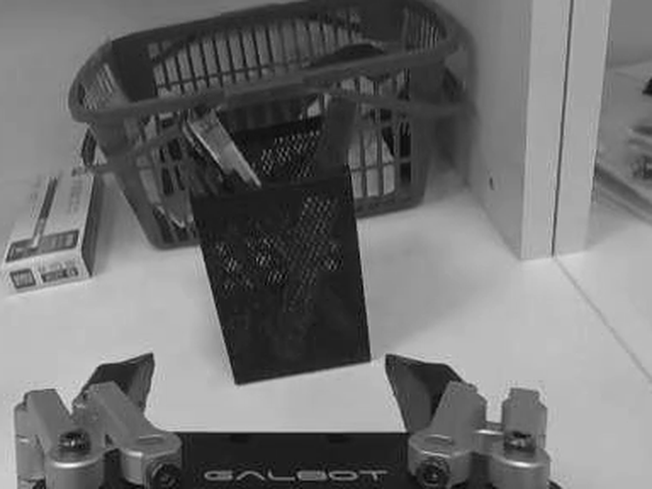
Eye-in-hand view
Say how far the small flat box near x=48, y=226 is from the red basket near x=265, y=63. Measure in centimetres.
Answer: ~20.8 centimetres
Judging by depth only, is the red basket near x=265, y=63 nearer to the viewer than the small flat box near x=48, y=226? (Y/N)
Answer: N
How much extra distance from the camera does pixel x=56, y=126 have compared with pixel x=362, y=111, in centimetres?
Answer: ~14.4 centimetres
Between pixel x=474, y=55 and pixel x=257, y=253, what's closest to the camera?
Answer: pixel x=257, y=253
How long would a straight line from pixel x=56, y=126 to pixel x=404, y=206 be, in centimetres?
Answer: ~29.5 centimetres
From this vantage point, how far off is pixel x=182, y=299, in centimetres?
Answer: ~38.7 centimetres
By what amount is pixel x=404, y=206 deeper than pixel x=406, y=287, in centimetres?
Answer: ~6.3 centimetres
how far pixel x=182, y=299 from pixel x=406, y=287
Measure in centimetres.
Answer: ~12.9 centimetres
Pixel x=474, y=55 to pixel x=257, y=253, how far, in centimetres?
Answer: ~19.7 centimetres
